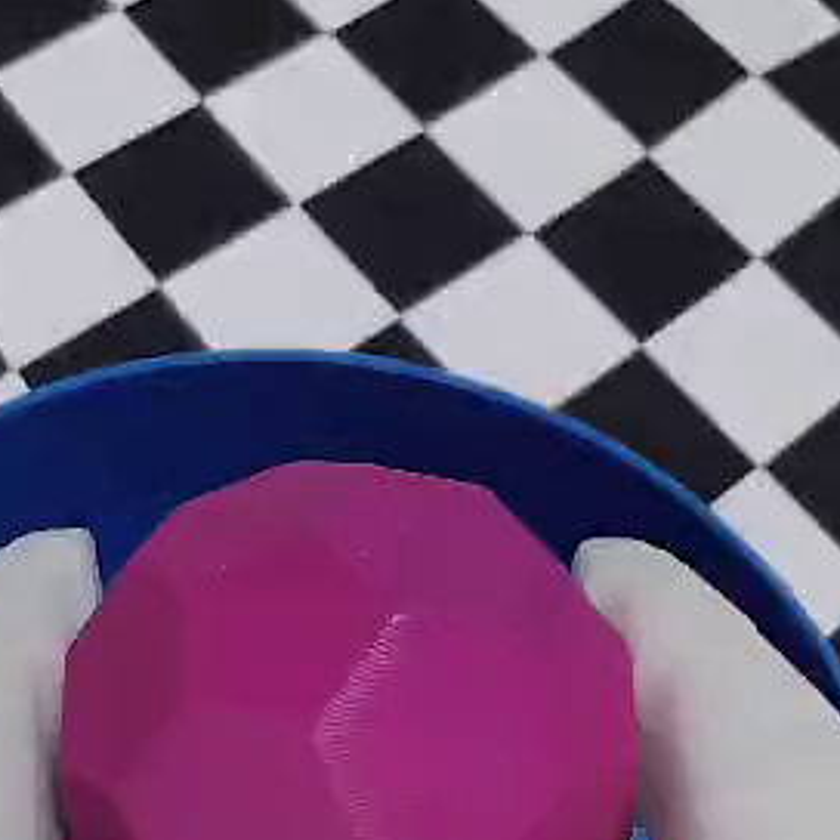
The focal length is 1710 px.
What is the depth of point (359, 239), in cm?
20.4
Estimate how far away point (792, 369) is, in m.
0.20
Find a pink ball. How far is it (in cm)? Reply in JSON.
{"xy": [350, 733], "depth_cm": 8.4}
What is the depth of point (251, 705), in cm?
8.6
